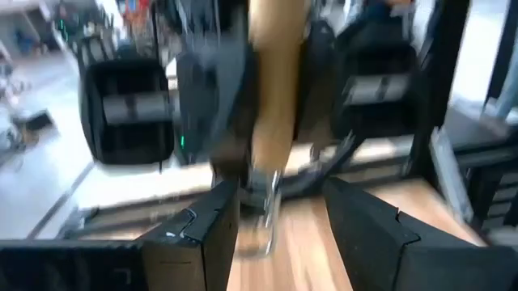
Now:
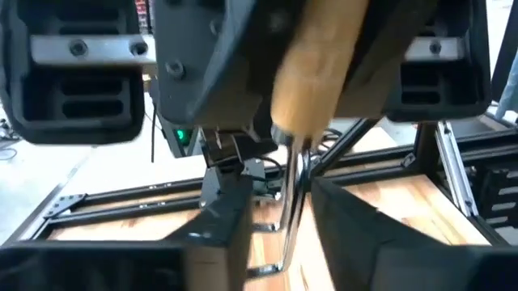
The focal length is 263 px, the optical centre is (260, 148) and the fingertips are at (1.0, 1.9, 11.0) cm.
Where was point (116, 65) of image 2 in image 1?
[157, 121]
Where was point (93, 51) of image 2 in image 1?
[142, 112]
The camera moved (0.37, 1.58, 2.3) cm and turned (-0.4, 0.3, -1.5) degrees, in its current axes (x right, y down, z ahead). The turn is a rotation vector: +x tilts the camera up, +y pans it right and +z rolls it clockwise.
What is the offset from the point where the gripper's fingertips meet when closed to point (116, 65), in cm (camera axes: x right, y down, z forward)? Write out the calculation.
In image 1: (157, 121)
Lens distortion: small
Without the rotation = (157, 121) rotated by (0.4, -0.3, 1.5) degrees = (156, 116)
Shift in y = 116 - 65 = 51 px
Pixels from centre = 116 - 148 = -32 px
Depth = (focal length * move down - pixels from centre * move ahead) / shift = (263 * 1.58 - (-32) * 2.3) / 51 = (415.54 - (-73.6)) / 51 = 489.14 / 51 = 9.6 cm
Right of the camera = (x - centre x) * depth / focal length = (116 - 260) * 9.6 / 263 = -5.3 cm
Down from the camera = (y - centre y) * depth / focal length = (65 - 148) * 9.6 / 263 = -3.0 cm
From the fingertips = (right, down, depth) - fingertips = (-5.3, -3.0, 9.6) - (1.0, 1.9, 11.0) = (-6.3, -4.9, -1.4) cm
Would the fingertips close on that exact spot? no
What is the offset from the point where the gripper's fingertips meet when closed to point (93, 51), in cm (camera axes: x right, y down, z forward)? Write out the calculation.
In image 1: (142, 112)
Lens distortion: small
Without the rotation = (142, 112) rotated by (0.4, -0.3, 1.5) degrees = (141, 107)
Shift in y = 107 - 51 = 56 px
Pixels from centre = 107 - 148 = -41 px
Depth = (focal length * move down - pixels from centre * move ahead) / shift = (263 * 1.58 - (-41) * 2.3) / 56 = (415.54 - (-94.3)) / 56 = 509.84 / 56 = 9.1 cm
Right of the camera = (x - centre x) * depth / focal length = (93 - 260) * 9.1 / 263 = -5.8 cm
Down from the camera = (y - centre y) * depth / focal length = (51 - 148) * 9.1 / 263 = -3.4 cm
From the fingertips = (right, down, depth) - fingertips = (-5.8, -3.4, 9.1) - (1.0, 1.9, 11.0) = (-6.8, -5.3, -1.9) cm
Would the fingertips close on that exact spot? no
